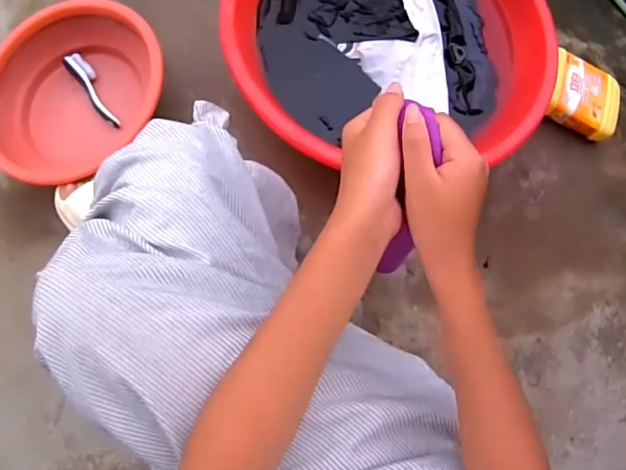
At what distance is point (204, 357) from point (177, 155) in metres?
0.190

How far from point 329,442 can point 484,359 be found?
13.4 cm

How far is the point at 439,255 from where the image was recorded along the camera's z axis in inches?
13.74

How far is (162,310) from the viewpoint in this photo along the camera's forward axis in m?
0.350

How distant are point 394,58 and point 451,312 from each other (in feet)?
2.097

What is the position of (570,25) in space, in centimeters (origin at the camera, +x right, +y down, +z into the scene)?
(60.6, -47.7, 102.0)

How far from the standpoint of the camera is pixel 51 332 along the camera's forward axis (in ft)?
1.068

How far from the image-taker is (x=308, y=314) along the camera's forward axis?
0.335 metres

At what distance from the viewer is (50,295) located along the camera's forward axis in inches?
13.16

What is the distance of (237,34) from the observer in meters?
0.800

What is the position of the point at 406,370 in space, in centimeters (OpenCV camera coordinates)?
(8.9, 12.6, 47.2)

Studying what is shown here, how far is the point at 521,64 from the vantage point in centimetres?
84.1

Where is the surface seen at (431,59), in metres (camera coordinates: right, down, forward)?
(0.218, -0.314, 0.881)

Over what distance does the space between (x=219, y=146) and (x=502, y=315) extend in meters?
0.639

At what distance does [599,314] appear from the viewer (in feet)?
3.006

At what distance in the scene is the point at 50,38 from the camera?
0.906 m
